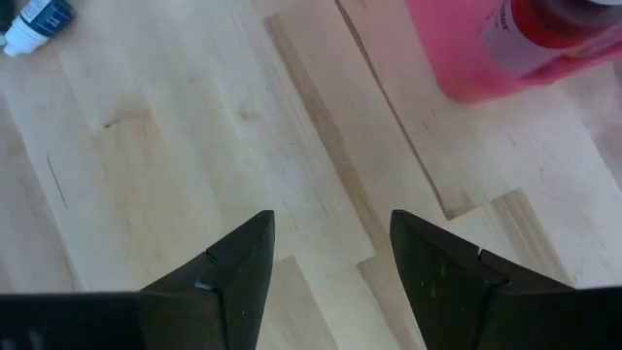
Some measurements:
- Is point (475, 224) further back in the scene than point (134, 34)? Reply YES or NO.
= NO
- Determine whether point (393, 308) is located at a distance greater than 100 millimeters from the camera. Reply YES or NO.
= YES
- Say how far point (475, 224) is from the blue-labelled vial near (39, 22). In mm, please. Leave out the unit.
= 287
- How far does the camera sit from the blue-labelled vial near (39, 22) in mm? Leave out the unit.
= 194
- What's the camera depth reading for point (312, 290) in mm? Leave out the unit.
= 184
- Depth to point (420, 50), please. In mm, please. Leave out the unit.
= 181
